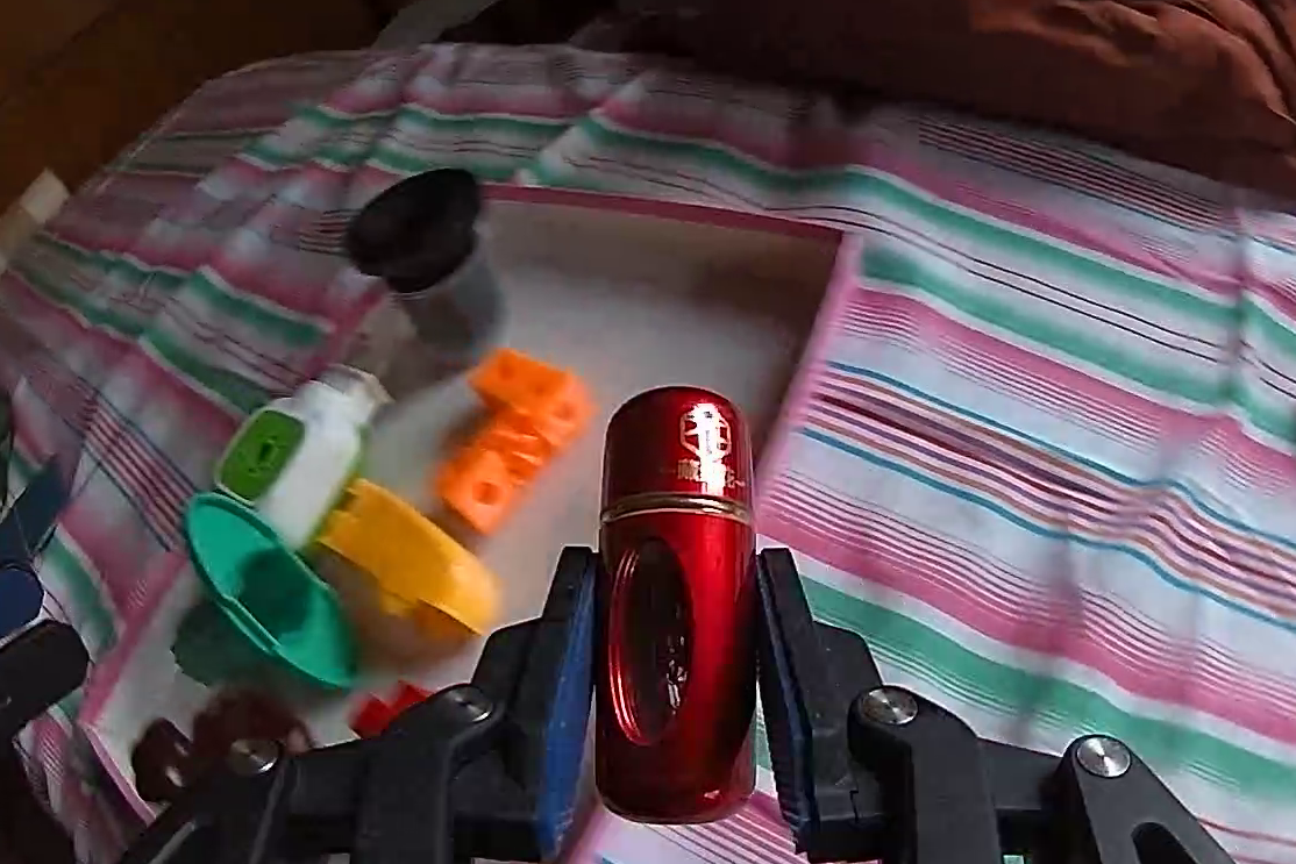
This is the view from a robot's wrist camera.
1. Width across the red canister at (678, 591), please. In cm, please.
2.3 centimeters
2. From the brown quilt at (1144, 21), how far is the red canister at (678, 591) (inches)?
13.9 inches
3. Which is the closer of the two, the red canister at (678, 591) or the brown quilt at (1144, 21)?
The red canister
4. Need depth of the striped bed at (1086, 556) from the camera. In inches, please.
7.5 inches
